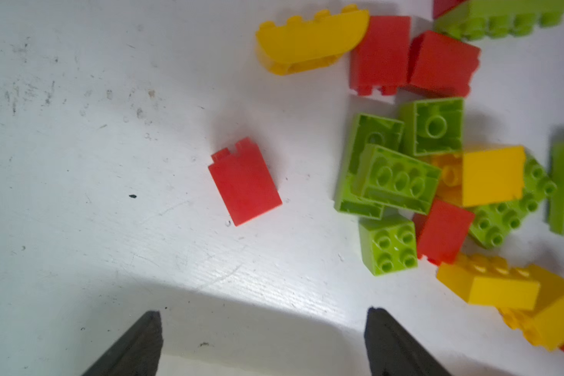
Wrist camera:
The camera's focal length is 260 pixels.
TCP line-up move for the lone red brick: 0.4 inches to the left and 0.7 inches up
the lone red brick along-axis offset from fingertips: 2.9 inches
